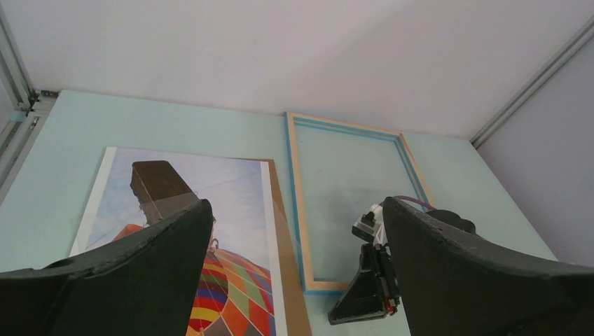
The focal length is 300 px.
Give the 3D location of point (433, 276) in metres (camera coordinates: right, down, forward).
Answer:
(0.042, 0.033, 0.092)

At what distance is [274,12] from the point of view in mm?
565

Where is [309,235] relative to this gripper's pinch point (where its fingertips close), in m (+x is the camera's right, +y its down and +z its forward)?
(0.021, 0.104, 0.404)

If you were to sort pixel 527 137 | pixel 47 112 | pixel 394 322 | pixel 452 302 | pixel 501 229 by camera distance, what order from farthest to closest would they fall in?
pixel 527 137 > pixel 501 229 > pixel 47 112 > pixel 394 322 > pixel 452 302

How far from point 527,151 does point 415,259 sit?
95.9 cm

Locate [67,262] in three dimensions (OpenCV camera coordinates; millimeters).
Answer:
(-54, 22, 69)

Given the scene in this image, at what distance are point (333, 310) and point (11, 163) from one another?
567 millimetres

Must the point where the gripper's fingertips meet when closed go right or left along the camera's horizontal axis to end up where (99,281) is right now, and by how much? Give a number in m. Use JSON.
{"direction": "left", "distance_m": 0.045}

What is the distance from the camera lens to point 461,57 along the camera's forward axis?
719 millimetres

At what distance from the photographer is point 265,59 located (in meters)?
0.634

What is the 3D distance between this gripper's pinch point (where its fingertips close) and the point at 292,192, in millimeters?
453

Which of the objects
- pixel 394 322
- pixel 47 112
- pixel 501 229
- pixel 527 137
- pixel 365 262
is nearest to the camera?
pixel 365 262

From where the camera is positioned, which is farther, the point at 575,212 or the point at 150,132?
the point at 575,212

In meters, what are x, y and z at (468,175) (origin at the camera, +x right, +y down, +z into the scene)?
(0.476, 0.016, 0.836)

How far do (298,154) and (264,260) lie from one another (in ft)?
0.892

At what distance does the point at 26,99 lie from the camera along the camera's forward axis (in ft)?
1.902

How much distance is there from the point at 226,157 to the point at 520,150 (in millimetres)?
828

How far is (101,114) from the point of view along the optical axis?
1.925 feet

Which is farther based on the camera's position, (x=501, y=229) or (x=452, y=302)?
(x=501, y=229)

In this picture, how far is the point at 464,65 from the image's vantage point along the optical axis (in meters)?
0.741

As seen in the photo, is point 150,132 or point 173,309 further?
point 150,132

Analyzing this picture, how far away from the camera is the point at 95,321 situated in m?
0.069

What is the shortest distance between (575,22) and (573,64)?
0.344 ft

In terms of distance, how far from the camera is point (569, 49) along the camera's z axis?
29.46 inches

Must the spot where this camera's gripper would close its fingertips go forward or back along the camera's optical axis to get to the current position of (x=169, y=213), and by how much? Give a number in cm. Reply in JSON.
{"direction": "forward", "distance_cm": 34.5}

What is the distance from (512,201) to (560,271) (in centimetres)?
94.0

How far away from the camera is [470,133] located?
0.948 metres
